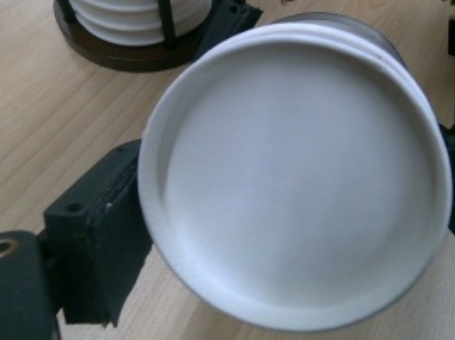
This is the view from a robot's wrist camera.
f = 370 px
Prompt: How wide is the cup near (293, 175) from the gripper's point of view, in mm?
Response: 60 millimetres

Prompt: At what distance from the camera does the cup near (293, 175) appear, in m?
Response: 0.074 metres

